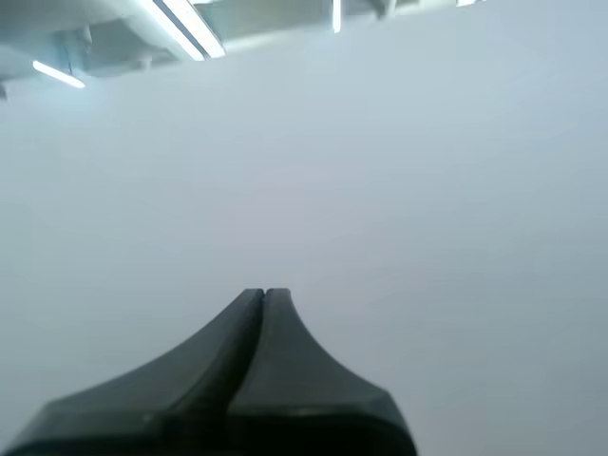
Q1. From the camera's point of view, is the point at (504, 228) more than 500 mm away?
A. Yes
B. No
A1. B.

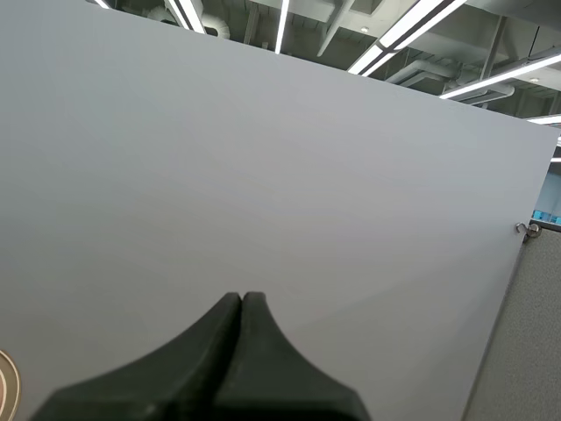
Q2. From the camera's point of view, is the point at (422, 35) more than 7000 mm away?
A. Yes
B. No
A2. B.

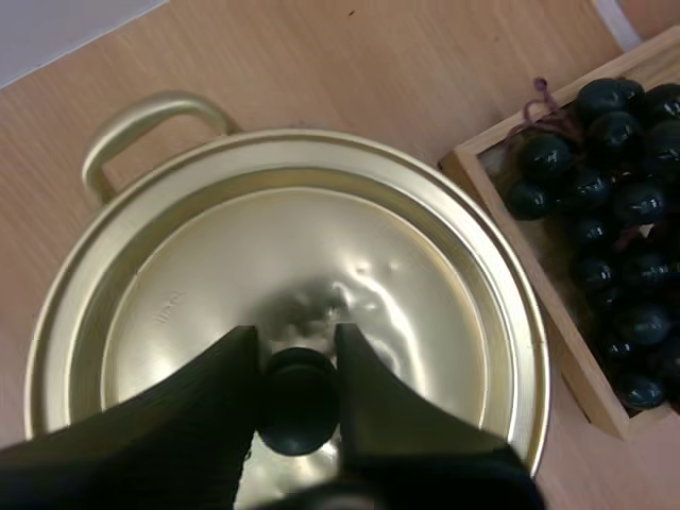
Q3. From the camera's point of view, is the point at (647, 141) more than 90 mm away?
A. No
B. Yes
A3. B.

